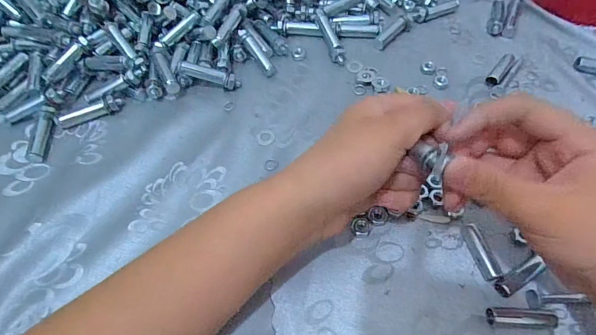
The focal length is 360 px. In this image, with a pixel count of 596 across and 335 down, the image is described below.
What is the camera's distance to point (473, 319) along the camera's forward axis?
22.6cm

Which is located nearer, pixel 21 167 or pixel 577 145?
pixel 577 145

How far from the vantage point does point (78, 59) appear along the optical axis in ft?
1.109

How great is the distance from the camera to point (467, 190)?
0.184 m

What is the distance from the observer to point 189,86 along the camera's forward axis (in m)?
0.342

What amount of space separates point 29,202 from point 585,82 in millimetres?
490

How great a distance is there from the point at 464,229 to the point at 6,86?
0.411 metres

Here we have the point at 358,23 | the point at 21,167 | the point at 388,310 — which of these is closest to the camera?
the point at 388,310

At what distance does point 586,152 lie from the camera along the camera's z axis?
0.573 feet

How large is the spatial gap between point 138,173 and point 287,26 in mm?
205

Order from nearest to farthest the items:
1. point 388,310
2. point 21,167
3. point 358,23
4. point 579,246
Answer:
1. point 579,246
2. point 388,310
3. point 21,167
4. point 358,23

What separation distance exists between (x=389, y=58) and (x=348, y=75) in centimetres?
4.7

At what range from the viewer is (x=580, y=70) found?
13.33 inches

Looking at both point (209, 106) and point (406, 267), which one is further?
point (209, 106)

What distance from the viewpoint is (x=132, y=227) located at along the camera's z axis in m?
0.266

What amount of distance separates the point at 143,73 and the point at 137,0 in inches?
3.07

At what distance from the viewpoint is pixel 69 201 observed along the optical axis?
0.279m

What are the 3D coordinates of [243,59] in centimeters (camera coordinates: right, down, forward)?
(-5.2, -10.4, 35.5)

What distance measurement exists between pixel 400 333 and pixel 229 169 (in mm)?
173

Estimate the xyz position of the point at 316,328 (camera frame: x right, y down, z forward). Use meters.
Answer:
(0.012, 0.104, 0.227)

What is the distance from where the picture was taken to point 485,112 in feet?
0.601

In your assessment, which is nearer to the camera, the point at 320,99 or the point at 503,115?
the point at 503,115

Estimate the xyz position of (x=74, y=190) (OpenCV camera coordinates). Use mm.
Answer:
(-171, 18, 281)
